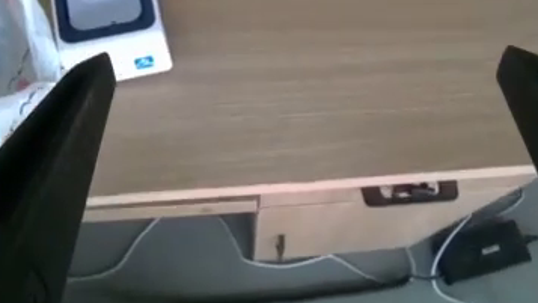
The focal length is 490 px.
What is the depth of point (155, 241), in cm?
113.5
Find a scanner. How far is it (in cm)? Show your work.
Location: (104, 3)
Opposite edges: (56, 25), (157, 2)
Apparent size = sqrt((157 - 56)^2 + (25 - 2)^2) = 104 px
Physical size ≈ 9.4 cm
Distance = focal length * physical size / apparent size = 490 * 9.4 / 104 = 44.3 cm
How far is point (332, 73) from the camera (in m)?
0.503
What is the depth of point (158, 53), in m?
0.467
